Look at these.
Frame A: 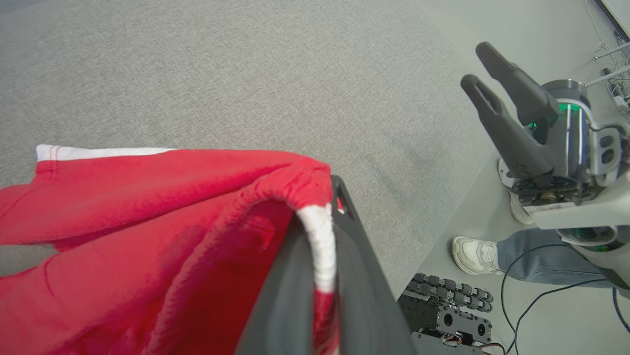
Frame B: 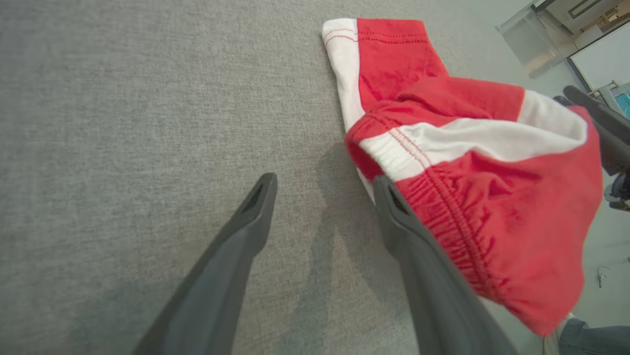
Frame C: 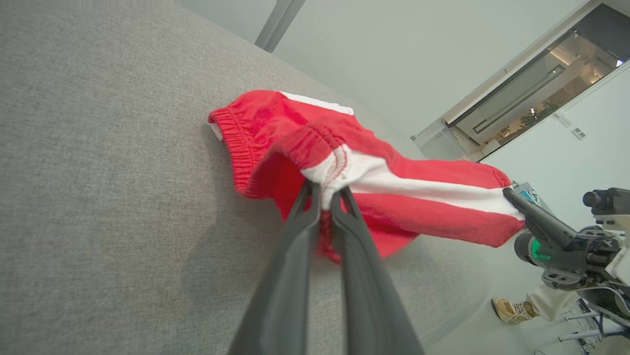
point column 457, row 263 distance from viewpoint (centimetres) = 42.9
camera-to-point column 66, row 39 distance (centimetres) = 16.5
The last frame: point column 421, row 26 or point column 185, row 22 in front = point column 185, row 22
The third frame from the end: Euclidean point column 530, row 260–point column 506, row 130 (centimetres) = 72.3
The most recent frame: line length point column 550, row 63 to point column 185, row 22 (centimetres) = 501.9
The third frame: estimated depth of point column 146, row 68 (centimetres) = 20.0
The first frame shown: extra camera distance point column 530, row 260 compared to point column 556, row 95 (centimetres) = 44.9
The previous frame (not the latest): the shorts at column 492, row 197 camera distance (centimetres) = 9.8
